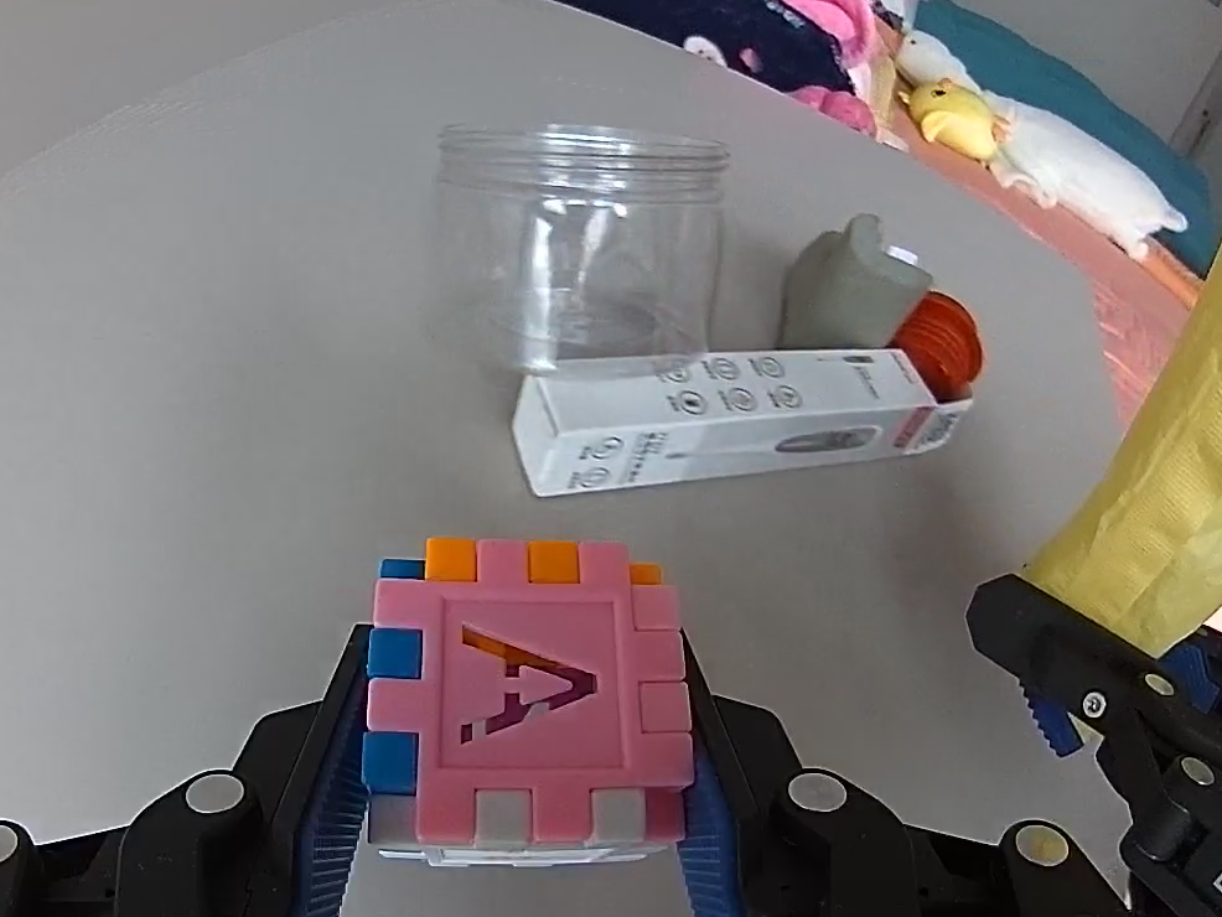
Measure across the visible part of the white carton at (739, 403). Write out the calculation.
Real size ≈ 3.5 cm
Edge pixels: (735, 354), (747, 472)
Size in pixels = √((747 - 735)² + (472 - 354)²) = 119 px
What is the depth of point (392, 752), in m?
0.08
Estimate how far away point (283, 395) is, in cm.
21.5
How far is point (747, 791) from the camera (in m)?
0.08
